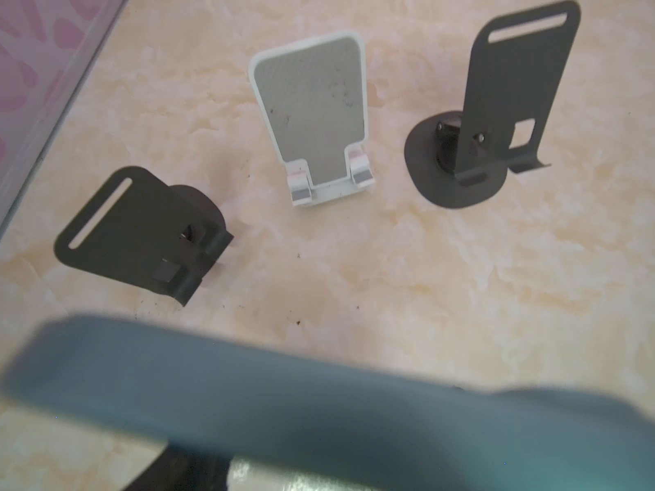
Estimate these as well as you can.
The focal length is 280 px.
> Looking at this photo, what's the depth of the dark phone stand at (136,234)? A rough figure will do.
6 in
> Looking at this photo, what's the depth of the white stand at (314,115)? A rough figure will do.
7 in
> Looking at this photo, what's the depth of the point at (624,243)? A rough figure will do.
8 in
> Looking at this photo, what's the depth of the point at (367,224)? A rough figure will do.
9 in
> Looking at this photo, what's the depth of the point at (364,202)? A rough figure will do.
9 in
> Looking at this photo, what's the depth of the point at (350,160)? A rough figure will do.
8 in
